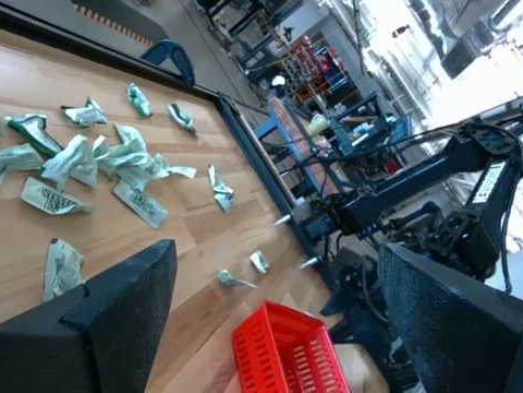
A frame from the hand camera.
fingers to the red basket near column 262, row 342 forward along the gripper's axis: 183 millimeters
